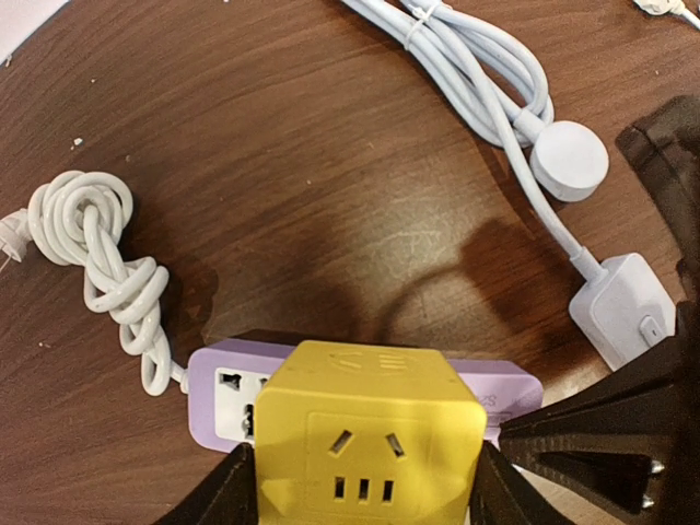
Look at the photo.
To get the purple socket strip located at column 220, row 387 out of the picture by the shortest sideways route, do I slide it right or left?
left

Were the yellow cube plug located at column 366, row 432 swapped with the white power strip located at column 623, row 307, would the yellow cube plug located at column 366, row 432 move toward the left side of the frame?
no

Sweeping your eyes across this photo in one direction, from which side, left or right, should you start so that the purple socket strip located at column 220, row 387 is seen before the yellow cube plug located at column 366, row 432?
left

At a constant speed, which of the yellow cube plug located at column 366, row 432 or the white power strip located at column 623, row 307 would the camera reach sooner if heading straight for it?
the yellow cube plug

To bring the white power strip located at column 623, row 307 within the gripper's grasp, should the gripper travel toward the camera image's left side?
no

